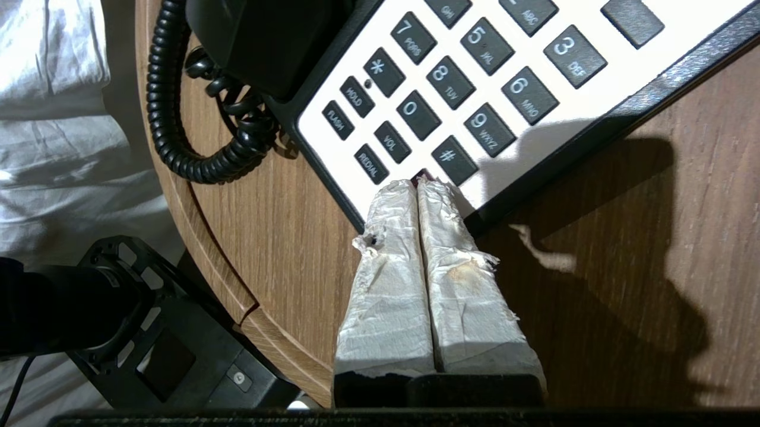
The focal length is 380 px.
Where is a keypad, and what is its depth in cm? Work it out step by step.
Pixel: (447, 79)
Endpoints: (436, 65), (464, 99)
Apparent size = sqrt((464 - 436)^2 + (99 - 65)^2) = 44 px
True size ≈ 1.5 cm
Depth = focal length * true size / apparent size = 380 * 1.5 / 44 = 13.0 cm
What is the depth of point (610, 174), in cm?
14.5
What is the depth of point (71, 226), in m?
0.455
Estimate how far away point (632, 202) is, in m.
0.143
